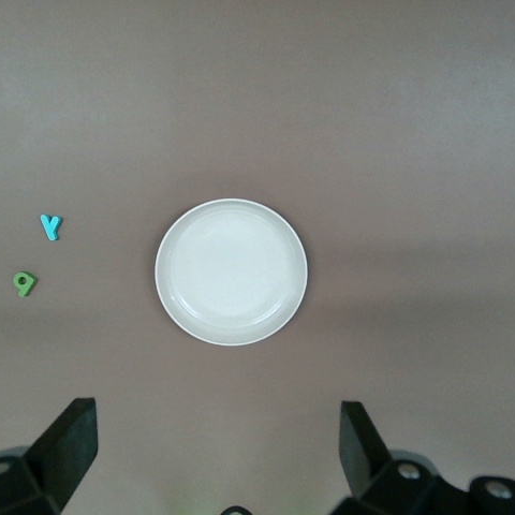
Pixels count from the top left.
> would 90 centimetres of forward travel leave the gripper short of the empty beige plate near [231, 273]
No.
